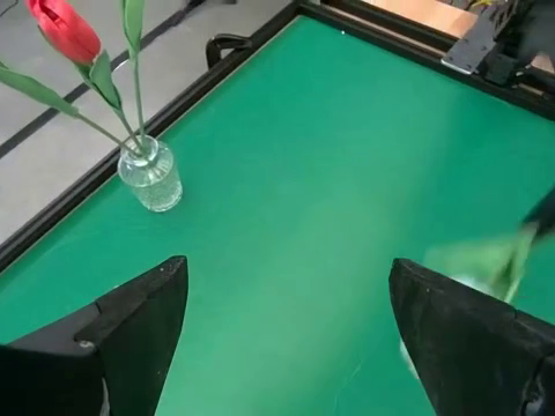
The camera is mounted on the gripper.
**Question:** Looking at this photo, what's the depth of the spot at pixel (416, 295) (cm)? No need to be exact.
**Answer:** It's 9 centimeters away.

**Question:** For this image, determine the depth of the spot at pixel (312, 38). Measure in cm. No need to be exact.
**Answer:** Roughly 69 centimeters from the viewpoint.

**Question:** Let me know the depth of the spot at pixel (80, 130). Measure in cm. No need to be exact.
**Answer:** It's 169 centimeters away.

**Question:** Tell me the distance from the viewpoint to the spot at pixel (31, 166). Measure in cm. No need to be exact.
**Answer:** I'd estimate 159 centimeters.

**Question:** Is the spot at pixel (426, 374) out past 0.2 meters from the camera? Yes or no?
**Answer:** No.

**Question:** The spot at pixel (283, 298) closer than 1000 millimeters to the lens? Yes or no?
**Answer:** Yes.

